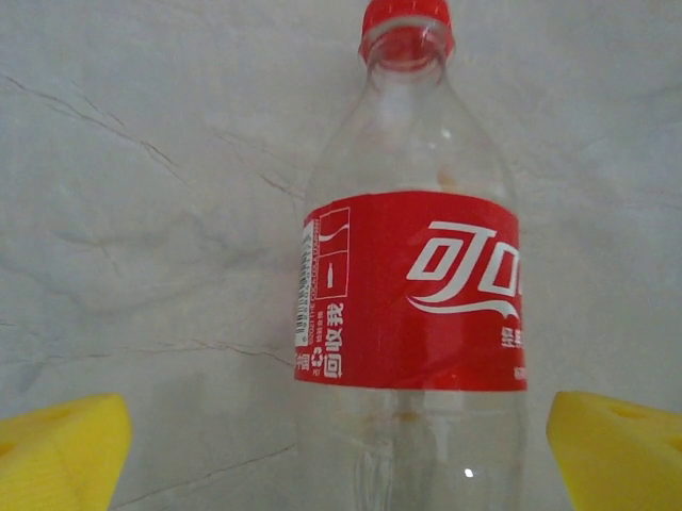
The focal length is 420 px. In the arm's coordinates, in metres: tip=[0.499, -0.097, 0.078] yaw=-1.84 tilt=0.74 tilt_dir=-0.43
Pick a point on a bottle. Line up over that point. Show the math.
Bottle: at (410, 385)
Spot straight below the gripper: (336, 414)
Error right in the picture ≈ 0.014 m
Error up in the picture ≈ 0.006 m
Picture right, in the arm's axes = (cos(yaw), sin(yaw)) = (cos(-1.84), sin(-1.84)) = (-0.266, -0.964)
Picture up, in the arm's axes = (-sin(yaw), cos(yaw)) = (0.964, -0.266)
Move = error right * picture right + error up * picture up = 0.014 * (-0.266, -0.964) + 0.006 * (0.964, -0.266) = (0.002, -0.015) m
New position = tip + move = (0.499, -0.097) + (0.002, -0.015) = (0.501, -0.112) m
Distance to move = sqrt(0.002^2 + (-0.015)^2) = 0.015 m
Lined up before the move (within 0.02 m)? 0.015 < 0.02, so yes
